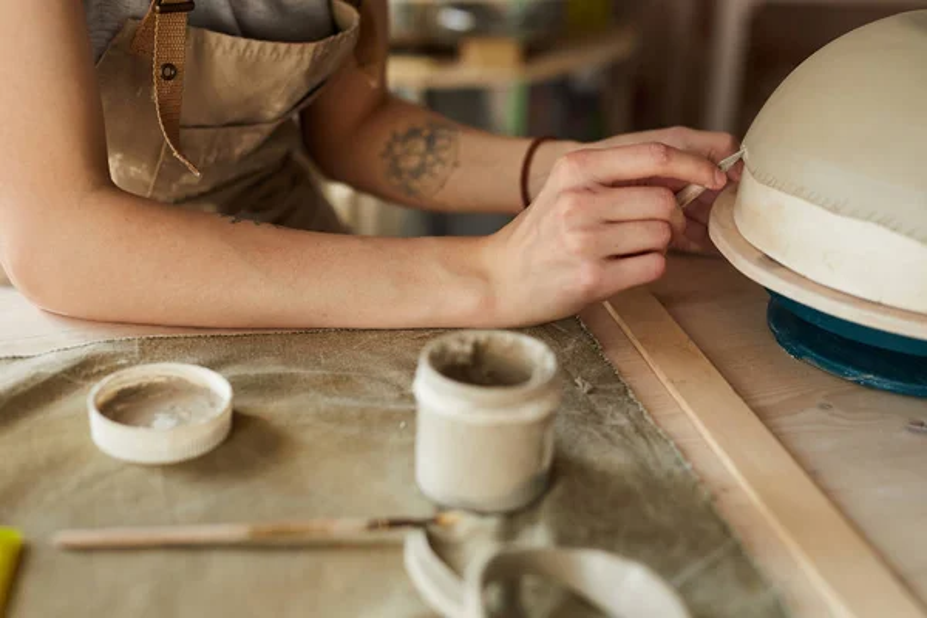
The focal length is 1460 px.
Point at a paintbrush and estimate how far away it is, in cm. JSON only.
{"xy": [244, 533], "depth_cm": 63.5}
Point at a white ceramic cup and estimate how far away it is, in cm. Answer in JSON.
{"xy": [485, 419], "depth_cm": 63.1}
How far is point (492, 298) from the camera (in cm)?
79.9
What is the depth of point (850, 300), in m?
0.733
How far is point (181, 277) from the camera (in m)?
0.782
